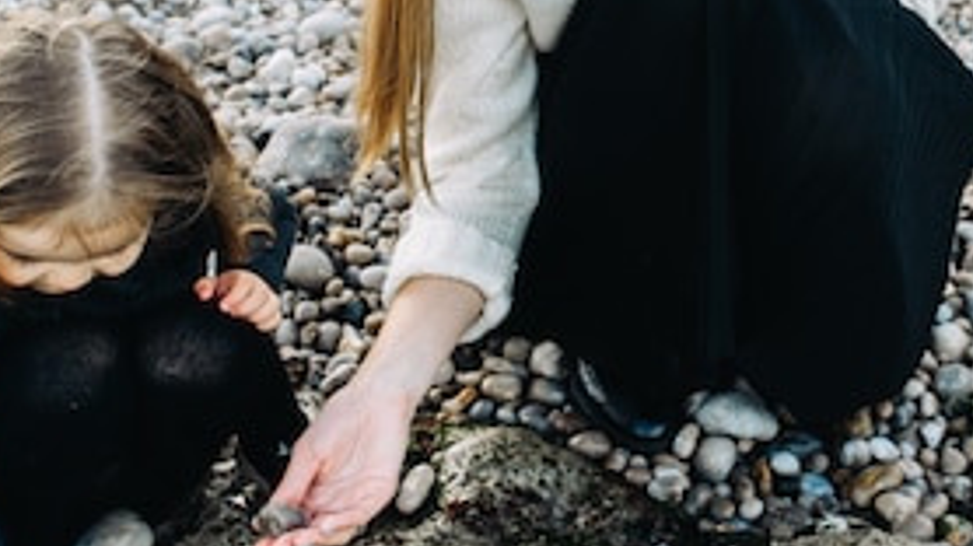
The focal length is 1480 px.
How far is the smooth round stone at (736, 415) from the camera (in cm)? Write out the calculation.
Endpoints: (691, 408), (781, 425)
Physical size ≈ 15.8 cm
Size in the image = √((781 − 691)² + (425 − 408)²) = 92 px
Depth = focal length × physical size ÷ size in the image = 1480 × 15.8 ÷ 92 = 254.2 cm
